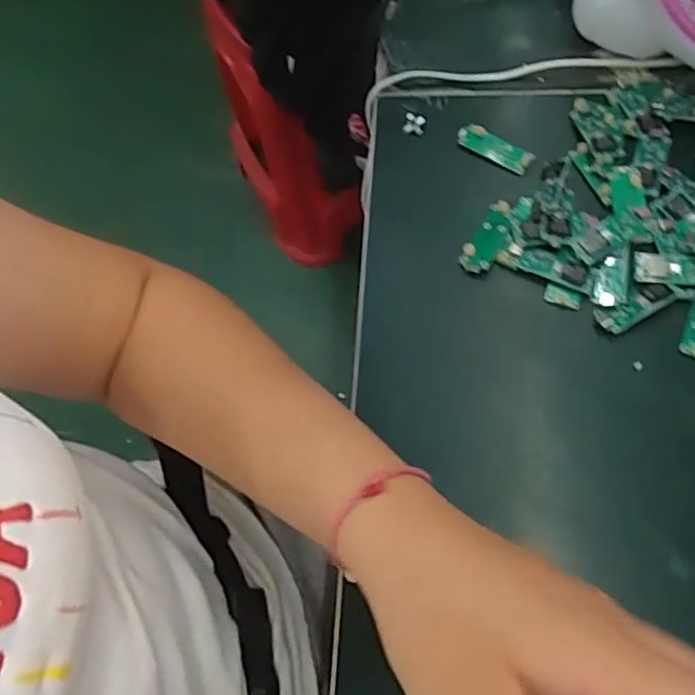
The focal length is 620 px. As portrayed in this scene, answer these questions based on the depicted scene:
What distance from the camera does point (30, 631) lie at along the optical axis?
0.611ft

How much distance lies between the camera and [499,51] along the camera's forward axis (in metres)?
0.415

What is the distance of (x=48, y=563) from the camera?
0.196 meters

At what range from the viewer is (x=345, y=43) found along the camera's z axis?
789 mm

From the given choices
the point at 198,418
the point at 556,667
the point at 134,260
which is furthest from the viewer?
the point at 134,260

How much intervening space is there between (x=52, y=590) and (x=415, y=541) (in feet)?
0.345

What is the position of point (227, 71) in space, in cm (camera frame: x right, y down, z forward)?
(-19.2, -45.7, 102.9)

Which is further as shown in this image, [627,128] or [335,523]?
[627,128]

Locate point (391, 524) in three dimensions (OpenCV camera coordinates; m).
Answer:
(0.016, 0.060, 0.218)

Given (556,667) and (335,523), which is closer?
(556,667)

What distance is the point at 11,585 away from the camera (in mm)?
183

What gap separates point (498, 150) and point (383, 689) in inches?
13.88

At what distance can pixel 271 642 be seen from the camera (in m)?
0.368

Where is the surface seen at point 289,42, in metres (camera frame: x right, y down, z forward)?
(-0.077, -0.421, 0.842)

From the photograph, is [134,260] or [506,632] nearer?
[506,632]

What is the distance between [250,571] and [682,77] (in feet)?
1.388

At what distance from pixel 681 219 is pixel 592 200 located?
5.3cm

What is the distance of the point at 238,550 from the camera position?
40.1 cm

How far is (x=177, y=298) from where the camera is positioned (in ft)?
1.083

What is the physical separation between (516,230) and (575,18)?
18.3 cm

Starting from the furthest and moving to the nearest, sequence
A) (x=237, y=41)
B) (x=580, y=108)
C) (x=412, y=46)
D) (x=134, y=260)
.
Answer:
(x=237, y=41), (x=412, y=46), (x=580, y=108), (x=134, y=260)

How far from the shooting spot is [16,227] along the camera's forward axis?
0.946ft

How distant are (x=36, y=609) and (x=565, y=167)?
32.6cm
